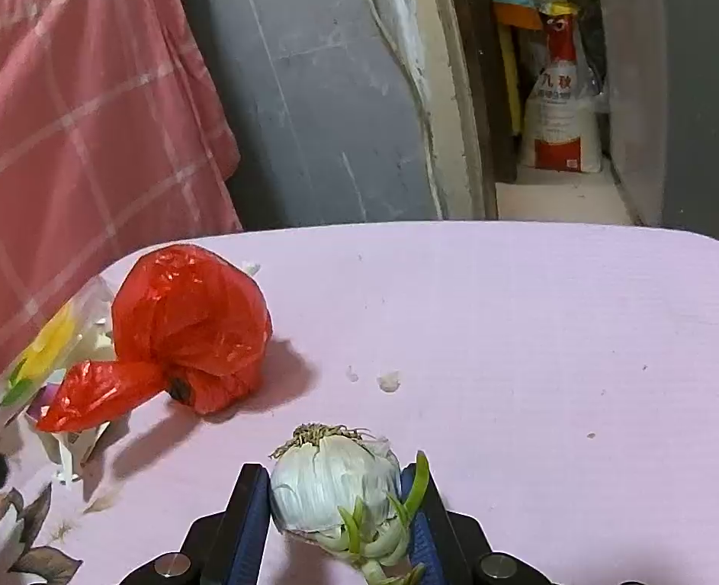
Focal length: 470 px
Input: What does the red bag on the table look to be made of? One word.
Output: Plastic
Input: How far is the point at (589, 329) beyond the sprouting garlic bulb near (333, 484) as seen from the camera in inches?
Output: 2.8 in
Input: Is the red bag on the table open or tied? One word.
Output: Tied
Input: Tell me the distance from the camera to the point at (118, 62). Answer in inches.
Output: 13.2 in
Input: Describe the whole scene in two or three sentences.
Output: A gripper with black and blue fingers holds a garlic bulb with green shoots over a pale pink table. A knotted red bag and a clear packet with something yellow in it sit on the left side of the table, near a pink checked cloth. Behind the table are a grey wall and an opening where a red and white bag stands on the floor.
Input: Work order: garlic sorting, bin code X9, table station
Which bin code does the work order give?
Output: Bin code X9
